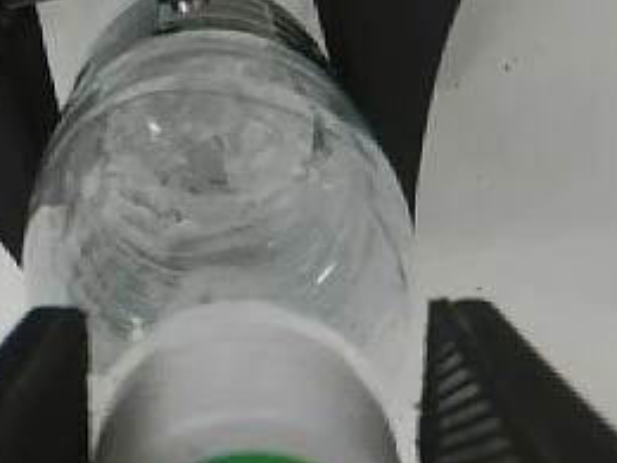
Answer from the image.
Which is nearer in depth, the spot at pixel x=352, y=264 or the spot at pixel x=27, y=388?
The spot at pixel x=27, y=388.
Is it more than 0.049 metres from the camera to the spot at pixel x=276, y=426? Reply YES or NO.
YES.
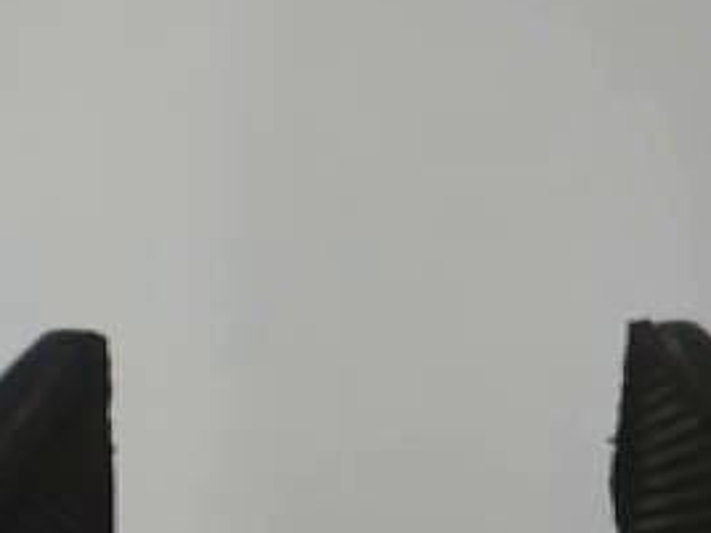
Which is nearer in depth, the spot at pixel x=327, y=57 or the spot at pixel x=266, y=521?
The spot at pixel x=266, y=521.
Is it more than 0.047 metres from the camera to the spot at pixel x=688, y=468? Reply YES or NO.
YES.
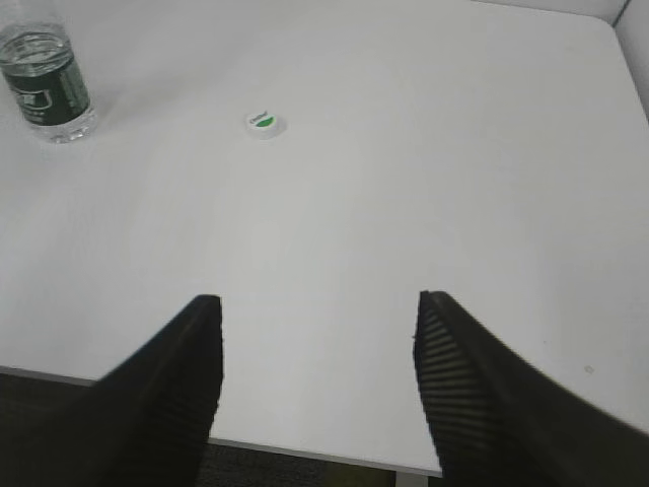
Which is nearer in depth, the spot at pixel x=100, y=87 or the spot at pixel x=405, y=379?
The spot at pixel x=405, y=379.
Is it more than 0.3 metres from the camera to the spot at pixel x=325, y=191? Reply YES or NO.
YES.
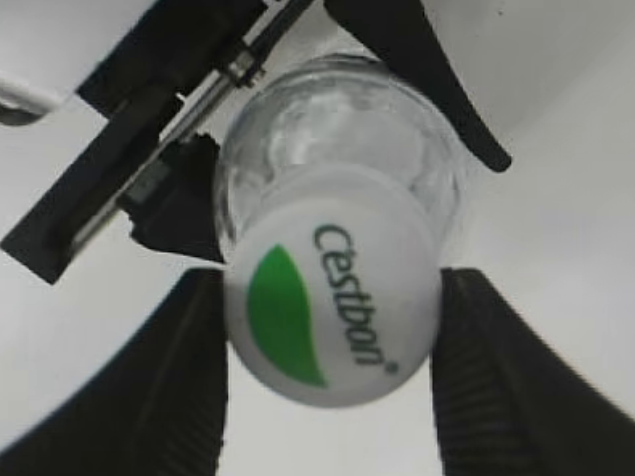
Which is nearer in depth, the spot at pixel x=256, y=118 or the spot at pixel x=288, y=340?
The spot at pixel x=288, y=340.
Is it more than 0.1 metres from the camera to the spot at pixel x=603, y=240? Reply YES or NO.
YES.
